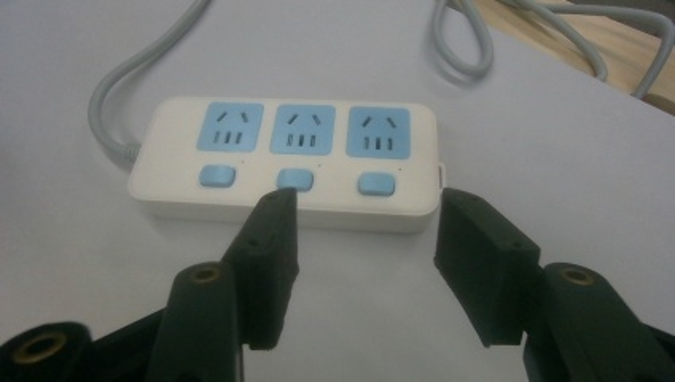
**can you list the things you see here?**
a white and blue power strip, grey cable, a pale tabletop, a bit of wood-coloured surface and two dark gripper fingers.

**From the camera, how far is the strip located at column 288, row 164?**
Roughly 0.186 meters

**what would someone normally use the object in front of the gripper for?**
it's for plugging several electrical devices into one power source.

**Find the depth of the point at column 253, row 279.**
Roughly 0.072 meters

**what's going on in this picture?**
a dark two-fingered gripper is pointed at a white power strip with blue sockets and switches, lying on a pale surface.

